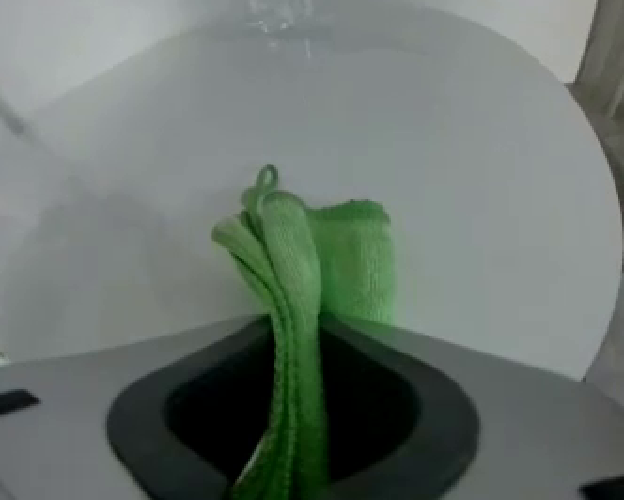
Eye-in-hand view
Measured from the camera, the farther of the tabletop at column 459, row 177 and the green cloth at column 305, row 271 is the tabletop.
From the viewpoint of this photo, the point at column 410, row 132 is 15 cm away.
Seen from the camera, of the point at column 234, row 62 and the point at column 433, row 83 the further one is the point at column 234, row 62.
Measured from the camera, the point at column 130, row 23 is 35 cm away.
